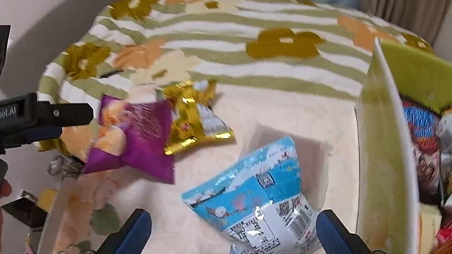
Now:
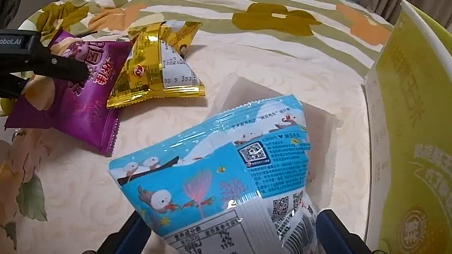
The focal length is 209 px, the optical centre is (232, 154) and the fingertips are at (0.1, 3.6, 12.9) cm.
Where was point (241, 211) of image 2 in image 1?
[262, 211]
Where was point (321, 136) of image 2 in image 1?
[317, 159]
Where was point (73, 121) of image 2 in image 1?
[142, 163]
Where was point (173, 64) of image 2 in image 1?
[209, 119]
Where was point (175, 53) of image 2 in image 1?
[208, 110]
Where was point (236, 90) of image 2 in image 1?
[255, 135]
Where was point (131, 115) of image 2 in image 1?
[183, 155]
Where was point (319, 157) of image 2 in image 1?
[315, 174]
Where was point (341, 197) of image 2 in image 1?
[334, 200]
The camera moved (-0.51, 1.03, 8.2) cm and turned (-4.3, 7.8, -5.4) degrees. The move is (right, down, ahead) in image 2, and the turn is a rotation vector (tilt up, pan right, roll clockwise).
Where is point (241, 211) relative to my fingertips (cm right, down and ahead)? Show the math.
Match in image 1: (262, 211)
Lens distortion: too large to triangulate
Estimated depth ≈ 8.5 cm
Right of the camera = (x − centre x) × depth / focal length = (241 − 232) × 8.5 / 209 = 0.4 cm
Down from the camera = (y − centre y) × depth / focal length = (211 − 154) × 8.5 / 209 = 2.3 cm
Offset = (right, down, depth) − fingertips = (0.4, 2.3, 8.5) − (0.1, 3.6, 12.9) = (0.3, -1.3, -4.4) cm
Is that point where the fingertips would close? no
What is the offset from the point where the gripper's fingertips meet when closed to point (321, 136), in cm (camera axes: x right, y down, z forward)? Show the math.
Match in image 1: (317, 159)
Lens distortion: small
Corrected for the turn = (317, 159) rotated by (4.3, -7.8, 5.4) degrees = (285, 150)
Disparity in x = 285 − 321 = -36 px
Pixels from centre = 285 − 232 = 53 px
Depth = (focal length × move right − pixels from centre × move ahead) / disparity = (209 × (-0.51) − 53 × 8.2) / (-36) = (-106.59 − 434.6) / (-36) = -541.19 / (-36) = 15.0 cm
Right of the camera ≈ 6.9 cm
Down from the camera ≈ -1.4 cm
Offset = (right, down, depth) − fingertips = (6.9, -1.4, 15.0) − (0.1, 3.6, 12.9) = (6.8, -5.0, 2.1) cm
Is that point where the fingertips would close? no
